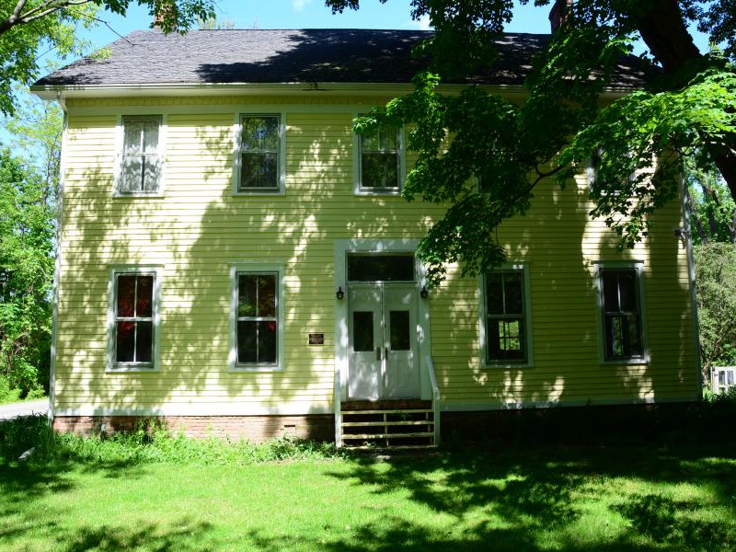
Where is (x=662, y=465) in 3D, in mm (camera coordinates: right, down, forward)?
(4283, 2746, 8414)

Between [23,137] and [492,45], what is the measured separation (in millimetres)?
27085

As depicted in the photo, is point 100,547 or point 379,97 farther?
point 379,97

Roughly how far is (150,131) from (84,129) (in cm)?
127

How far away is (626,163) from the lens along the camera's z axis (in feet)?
24.6

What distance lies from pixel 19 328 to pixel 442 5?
25.0 metres

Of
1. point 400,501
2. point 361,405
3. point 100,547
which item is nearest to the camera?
point 100,547

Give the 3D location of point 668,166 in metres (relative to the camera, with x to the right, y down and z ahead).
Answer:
(4.81, -1.76, 9.28)

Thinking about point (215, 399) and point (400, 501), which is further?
point (215, 399)

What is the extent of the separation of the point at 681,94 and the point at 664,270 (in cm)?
601

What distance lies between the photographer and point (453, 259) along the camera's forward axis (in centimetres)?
947

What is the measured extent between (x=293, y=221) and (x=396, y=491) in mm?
5723

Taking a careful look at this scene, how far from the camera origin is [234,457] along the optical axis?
9680 millimetres

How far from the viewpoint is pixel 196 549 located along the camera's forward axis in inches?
223

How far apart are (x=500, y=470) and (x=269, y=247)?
586 cm

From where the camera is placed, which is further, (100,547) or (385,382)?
(385,382)

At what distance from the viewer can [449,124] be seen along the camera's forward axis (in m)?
9.05

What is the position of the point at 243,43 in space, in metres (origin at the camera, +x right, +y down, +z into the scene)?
(-3.03, -5.65, 14.29)

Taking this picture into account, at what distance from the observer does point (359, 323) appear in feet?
37.4

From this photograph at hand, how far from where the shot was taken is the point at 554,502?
683cm

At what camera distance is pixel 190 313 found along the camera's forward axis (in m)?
11.2

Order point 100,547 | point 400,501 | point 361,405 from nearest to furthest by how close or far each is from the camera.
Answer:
point 100,547 → point 400,501 → point 361,405

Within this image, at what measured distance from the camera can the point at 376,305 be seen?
37.5 ft
